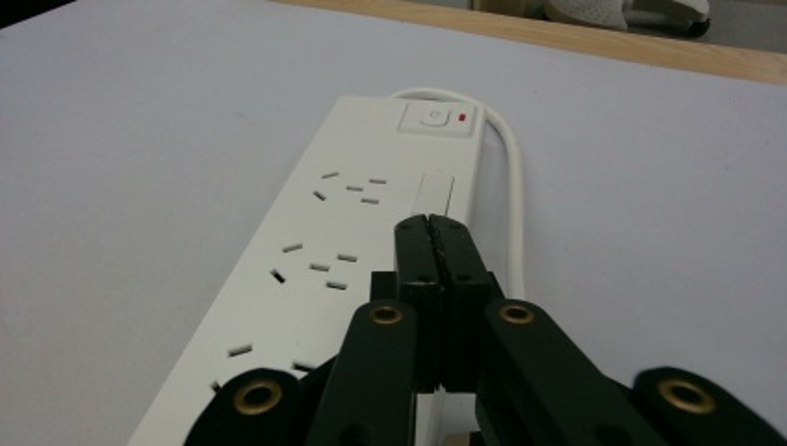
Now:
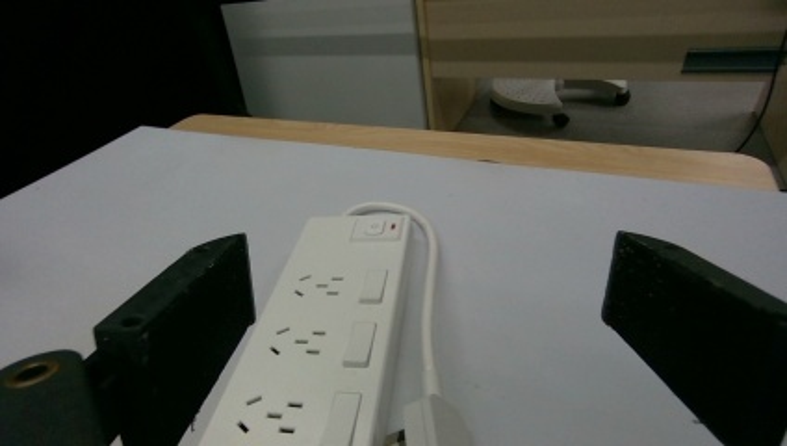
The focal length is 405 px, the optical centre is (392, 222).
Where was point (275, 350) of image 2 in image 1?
[279, 276]
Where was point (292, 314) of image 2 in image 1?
[308, 226]
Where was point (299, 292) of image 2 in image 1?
[320, 195]
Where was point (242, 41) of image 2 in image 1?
out of view
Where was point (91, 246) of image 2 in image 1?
[57, 111]
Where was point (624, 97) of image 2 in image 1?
[702, 26]
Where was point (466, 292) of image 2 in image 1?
[562, 224]
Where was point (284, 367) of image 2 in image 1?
[291, 304]
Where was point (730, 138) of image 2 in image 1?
out of view
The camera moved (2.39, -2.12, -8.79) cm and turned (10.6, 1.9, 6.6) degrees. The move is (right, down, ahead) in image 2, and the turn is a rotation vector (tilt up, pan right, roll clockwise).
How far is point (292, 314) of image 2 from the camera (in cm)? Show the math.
Match in image 1: (308, 226)
Lens distortion: small
Without the rotation = (308, 226) rotated by (-10.6, -1.9, -6.6) degrees = (297, 313)
Shift in x = 297 - 292 = 5 px, too small to triangulate
Estimated depth ≈ 25.0 cm
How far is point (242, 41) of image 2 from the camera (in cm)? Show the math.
Match in image 1: out of view, so can't triangulate
Estimated depth ≈ 159.6 cm
